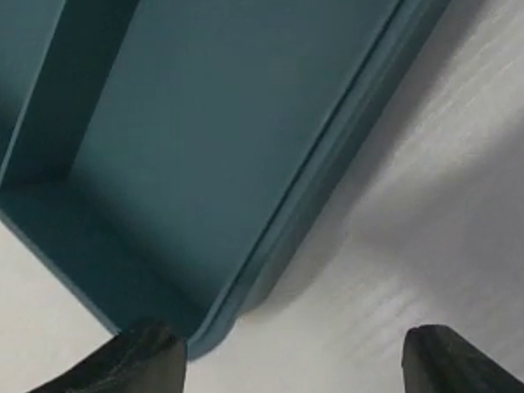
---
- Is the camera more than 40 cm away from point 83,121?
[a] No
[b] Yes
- [a]
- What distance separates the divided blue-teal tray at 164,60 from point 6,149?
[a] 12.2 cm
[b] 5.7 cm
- [b]
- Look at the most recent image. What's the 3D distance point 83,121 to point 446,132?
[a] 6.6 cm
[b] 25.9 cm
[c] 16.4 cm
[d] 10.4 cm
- [d]
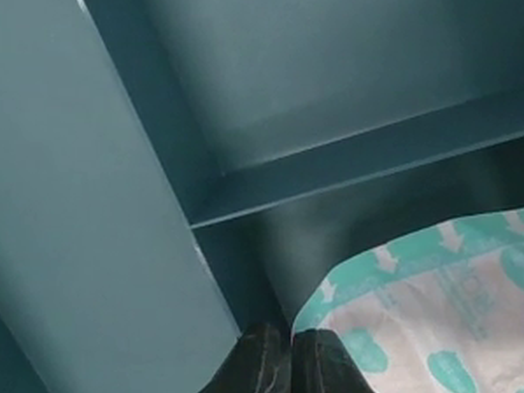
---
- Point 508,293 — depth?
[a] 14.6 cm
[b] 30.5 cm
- [a]
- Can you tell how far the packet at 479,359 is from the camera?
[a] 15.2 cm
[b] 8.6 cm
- [a]
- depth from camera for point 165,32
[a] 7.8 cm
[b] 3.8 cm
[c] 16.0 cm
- [c]
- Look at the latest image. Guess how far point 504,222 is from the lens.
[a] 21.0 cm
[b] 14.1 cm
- [b]
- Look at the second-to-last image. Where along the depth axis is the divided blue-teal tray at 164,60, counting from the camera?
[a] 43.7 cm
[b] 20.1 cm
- [b]
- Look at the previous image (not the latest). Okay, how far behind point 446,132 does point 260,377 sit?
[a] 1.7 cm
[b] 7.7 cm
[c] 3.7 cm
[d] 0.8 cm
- [c]
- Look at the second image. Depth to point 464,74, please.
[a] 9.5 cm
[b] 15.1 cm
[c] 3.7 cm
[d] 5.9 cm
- [b]
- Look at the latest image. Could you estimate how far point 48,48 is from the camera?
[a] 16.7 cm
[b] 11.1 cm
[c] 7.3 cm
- [a]
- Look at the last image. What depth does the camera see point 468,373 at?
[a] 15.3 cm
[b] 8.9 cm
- [a]
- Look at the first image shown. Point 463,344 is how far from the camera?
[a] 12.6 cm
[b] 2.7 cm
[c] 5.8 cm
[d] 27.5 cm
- [a]
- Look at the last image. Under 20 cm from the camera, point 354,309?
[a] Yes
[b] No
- [a]
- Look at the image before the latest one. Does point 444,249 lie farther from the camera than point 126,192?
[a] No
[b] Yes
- [a]
